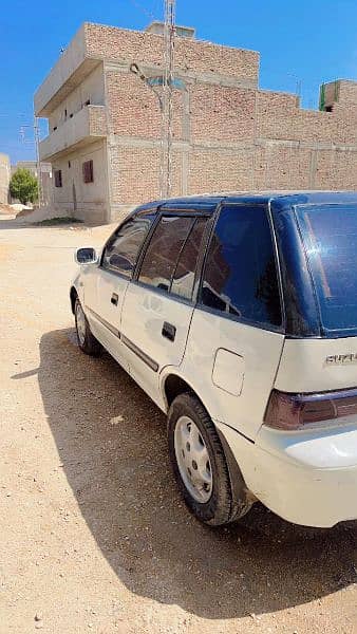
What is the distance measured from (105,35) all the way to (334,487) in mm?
21979

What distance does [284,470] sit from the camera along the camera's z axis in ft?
5.71

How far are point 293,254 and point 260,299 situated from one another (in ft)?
0.78

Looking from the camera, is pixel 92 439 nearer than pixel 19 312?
Yes

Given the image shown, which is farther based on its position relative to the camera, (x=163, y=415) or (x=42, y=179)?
(x=42, y=179)

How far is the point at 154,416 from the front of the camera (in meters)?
3.55

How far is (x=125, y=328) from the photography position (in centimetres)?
327

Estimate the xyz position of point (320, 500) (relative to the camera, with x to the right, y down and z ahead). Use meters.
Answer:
(0.56, 0.73, 1.75)

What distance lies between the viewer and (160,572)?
211 centimetres

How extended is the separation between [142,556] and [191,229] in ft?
5.79

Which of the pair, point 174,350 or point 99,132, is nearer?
point 174,350

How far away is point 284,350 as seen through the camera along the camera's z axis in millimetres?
1693

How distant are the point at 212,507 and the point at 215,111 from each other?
22.6 meters

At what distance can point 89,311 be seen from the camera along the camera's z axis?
4.36 metres

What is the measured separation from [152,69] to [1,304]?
56.7 ft

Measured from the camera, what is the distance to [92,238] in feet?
58.0

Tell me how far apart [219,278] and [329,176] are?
88.2ft

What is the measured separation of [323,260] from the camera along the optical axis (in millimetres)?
1793

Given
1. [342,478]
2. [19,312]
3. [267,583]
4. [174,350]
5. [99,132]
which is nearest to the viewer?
[342,478]

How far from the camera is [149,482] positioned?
9.03 ft

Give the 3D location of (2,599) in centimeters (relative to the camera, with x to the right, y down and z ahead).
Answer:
(-79, 127, 198)

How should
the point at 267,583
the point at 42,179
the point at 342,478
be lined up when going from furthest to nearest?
the point at 42,179 > the point at 267,583 > the point at 342,478

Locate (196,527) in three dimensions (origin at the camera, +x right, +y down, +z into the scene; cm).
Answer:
(10, 114, 239)
